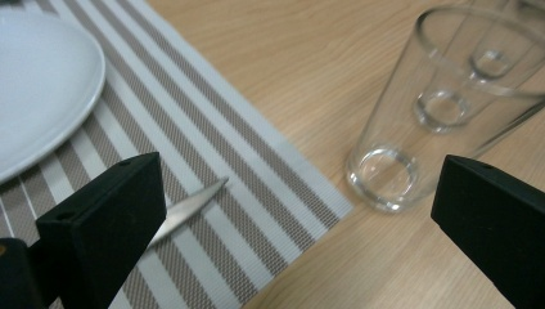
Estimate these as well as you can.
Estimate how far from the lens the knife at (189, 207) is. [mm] The camera is 171 mm from the knife at (189, 207).
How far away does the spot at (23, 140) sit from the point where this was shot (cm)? Maybe 19.2 cm.
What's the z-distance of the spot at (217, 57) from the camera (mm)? About 265 mm from the camera.
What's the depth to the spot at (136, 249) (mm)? I'd say 71 mm.
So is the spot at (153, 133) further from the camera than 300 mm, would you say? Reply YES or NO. NO
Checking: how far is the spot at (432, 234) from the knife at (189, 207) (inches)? About 6.2 in apart.
